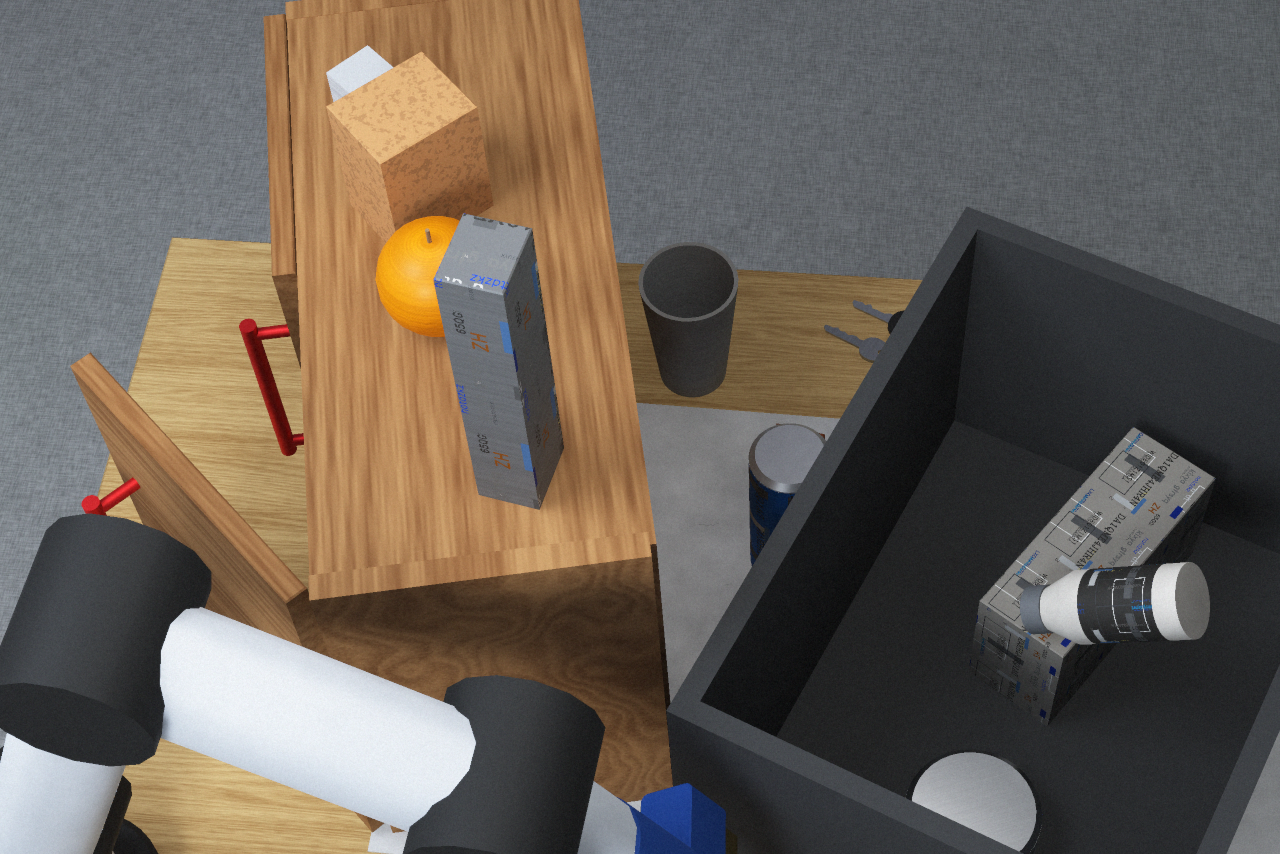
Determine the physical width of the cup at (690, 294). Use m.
0.06
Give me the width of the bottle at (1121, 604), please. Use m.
0.04
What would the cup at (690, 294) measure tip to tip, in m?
0.12
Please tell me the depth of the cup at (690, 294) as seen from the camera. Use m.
1.58
